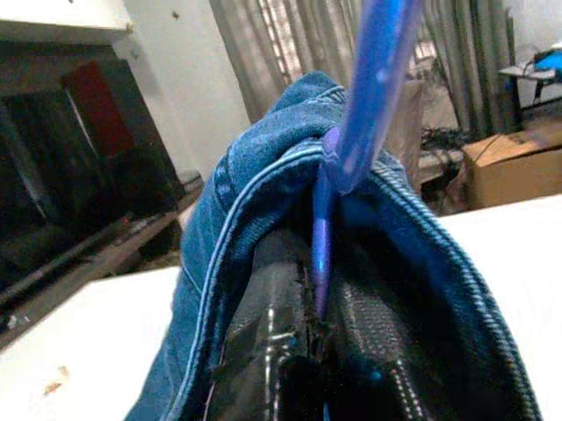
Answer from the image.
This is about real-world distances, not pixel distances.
| range the point at column 268, row 275 to the point at column 454, row 274 | 4cm |
| the point at column 199, row 348 depth (from camera) | 9cm |
| the point at column 478, row 311 z-depth | 6cm |
